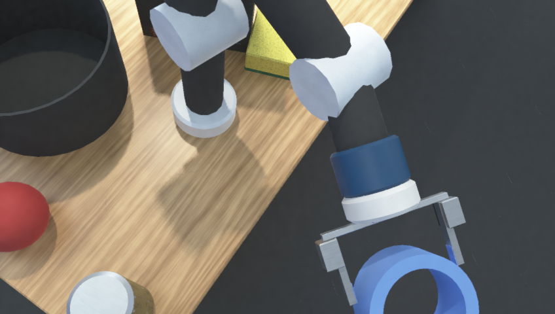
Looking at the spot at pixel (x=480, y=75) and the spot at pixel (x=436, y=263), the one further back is the spot at pixel (x=480, y=75).
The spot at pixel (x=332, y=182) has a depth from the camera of 1.42 meters.
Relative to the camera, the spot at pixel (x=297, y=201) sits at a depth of 1.38 meters.
